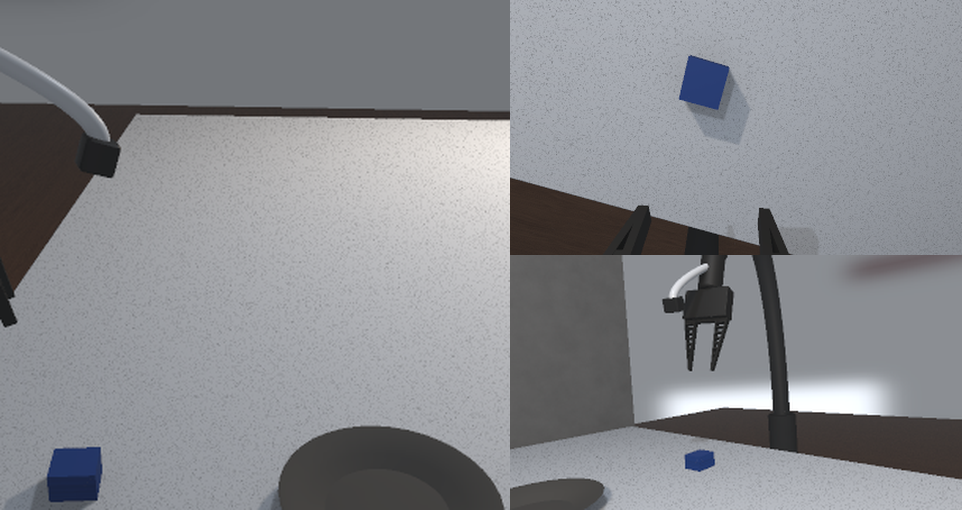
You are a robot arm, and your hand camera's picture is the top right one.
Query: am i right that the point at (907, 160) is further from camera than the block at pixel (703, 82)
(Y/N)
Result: Y
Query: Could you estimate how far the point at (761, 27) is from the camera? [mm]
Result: 257 millimetres
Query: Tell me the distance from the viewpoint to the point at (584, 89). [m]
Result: 0.260 metres
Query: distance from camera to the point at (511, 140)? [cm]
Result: 26.8 centimetres
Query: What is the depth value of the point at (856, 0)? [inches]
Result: 10.1 inches
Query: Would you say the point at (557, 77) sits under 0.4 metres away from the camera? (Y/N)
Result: Y
